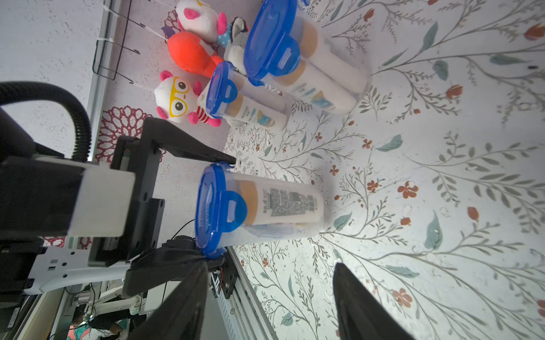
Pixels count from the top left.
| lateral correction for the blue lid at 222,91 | left |
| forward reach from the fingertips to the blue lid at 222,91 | 0.253 metres |
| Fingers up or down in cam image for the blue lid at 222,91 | up |
